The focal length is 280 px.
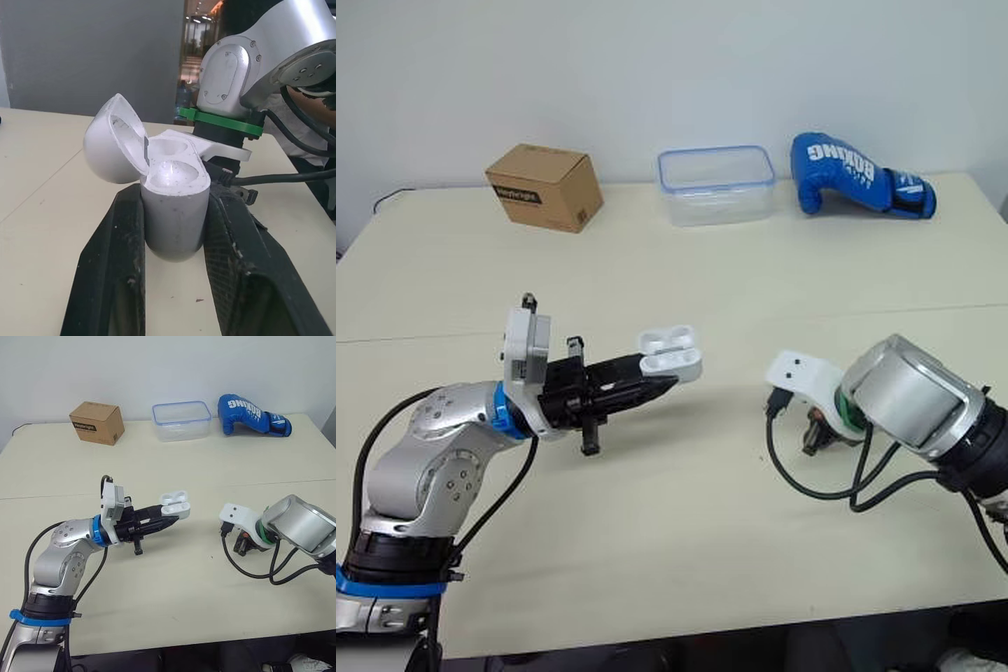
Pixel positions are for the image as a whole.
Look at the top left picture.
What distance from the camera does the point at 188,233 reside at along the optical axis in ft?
0.259

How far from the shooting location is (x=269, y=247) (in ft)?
0.216

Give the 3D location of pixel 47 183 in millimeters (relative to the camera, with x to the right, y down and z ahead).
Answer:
(-165, 21, 367)

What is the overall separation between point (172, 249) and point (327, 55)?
20.8 cm

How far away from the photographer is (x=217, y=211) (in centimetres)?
7.4

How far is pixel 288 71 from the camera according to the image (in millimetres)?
216

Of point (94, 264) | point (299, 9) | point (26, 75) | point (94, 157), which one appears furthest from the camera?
point (26, 75)

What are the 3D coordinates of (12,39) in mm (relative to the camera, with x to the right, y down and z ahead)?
(-454, -377, 770)

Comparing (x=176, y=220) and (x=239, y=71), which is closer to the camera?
(x=176, y=220)

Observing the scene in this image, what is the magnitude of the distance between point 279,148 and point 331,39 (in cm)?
45.7

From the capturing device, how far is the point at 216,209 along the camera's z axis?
0.245 ft

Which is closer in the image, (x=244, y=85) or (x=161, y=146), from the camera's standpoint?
(x=161, y=146)

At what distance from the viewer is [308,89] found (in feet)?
0.852

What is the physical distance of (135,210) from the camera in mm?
73

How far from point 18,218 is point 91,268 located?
10.95 inches

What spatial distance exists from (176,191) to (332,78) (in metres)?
0.247

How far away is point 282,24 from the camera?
0.208 metres

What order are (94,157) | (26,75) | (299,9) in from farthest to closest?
1. (26,75)
2. (299,9)
3. (94,157)

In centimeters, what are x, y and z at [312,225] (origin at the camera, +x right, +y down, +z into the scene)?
(16.7, 6.7, 32.8)

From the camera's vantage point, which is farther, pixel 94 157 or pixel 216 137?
pixel 216 137

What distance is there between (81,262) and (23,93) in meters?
0.911

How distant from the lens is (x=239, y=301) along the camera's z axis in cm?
6.3

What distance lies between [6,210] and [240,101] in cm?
27.7
